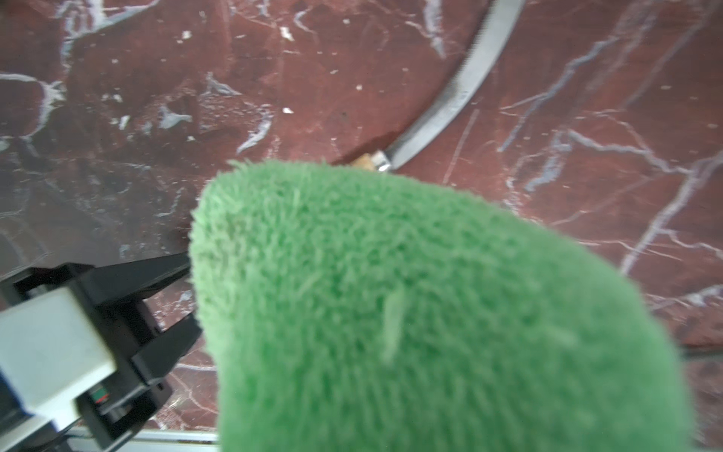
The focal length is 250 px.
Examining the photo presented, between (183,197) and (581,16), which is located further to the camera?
(183,197)

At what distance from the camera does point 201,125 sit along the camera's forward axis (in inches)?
7.06

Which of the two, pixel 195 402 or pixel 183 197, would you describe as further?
pixel 195 402

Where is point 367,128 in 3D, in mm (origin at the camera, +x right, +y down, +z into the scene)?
(8, -57, 166)

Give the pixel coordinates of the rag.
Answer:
[411, 306]

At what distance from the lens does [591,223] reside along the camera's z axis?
16.8 cm

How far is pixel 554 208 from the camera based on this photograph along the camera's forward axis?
168 millimetres

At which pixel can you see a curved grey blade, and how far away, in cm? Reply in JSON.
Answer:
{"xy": [450, 106], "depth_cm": 15.6}

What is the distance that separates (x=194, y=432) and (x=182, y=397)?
0.052 meters

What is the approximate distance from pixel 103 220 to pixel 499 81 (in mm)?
316

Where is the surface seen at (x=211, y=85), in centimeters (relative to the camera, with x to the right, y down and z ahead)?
(-9.6, -8.5, 17.0)

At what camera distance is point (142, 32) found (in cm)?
16.4

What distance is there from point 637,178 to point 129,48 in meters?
0.335

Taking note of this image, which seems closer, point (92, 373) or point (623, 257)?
point (92, 373)

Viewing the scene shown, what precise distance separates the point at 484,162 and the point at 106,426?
25.6 centimetres

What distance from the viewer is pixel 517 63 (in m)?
0.145

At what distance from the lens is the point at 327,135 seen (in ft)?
0.560

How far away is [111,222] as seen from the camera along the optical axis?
21.6cm

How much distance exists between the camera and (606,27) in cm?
13.5
